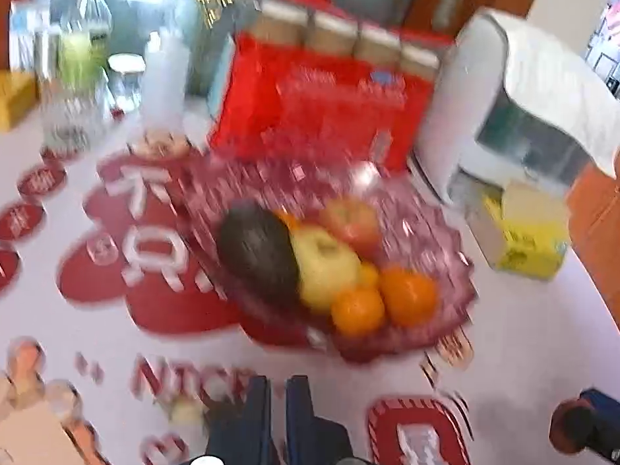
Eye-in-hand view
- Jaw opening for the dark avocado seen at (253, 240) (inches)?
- approximately 2.0 in
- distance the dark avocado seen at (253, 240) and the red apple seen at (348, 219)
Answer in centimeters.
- approximately 12.1 cm
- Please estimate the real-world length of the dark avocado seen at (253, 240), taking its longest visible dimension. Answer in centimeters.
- approximately 7.2 cm
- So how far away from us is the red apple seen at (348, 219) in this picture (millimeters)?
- approximately 365 mm
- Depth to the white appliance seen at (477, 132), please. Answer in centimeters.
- approximately 45.1 cm
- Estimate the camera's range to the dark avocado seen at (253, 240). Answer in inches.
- approximately 11.2 in
